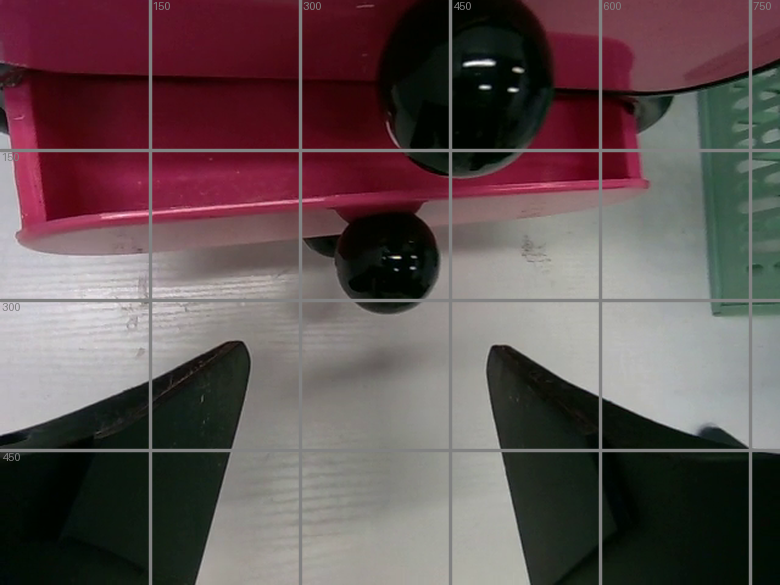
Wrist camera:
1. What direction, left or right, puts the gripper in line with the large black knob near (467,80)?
Right
